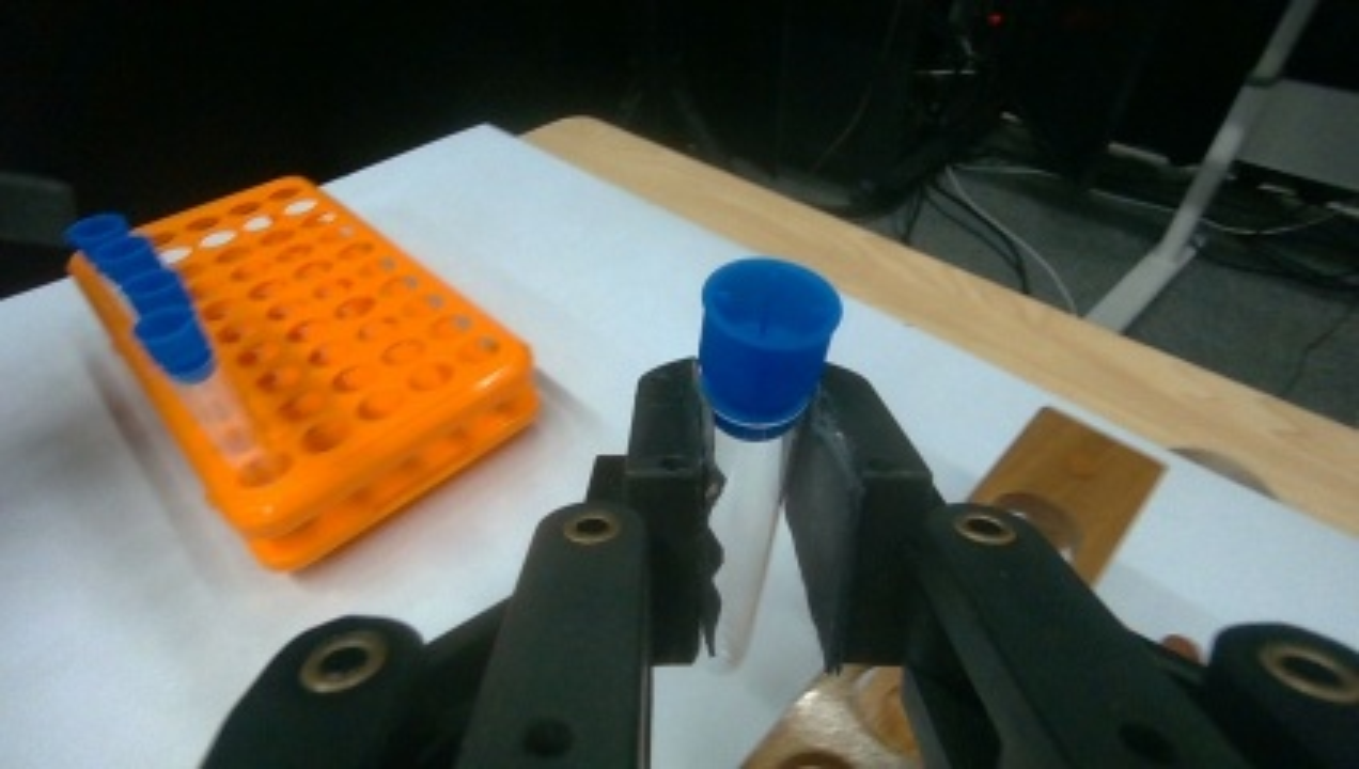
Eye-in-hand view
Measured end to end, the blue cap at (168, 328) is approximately 2 centimeters.
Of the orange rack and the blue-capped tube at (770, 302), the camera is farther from the orange rack.
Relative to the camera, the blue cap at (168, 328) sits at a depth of 20 centimeters.
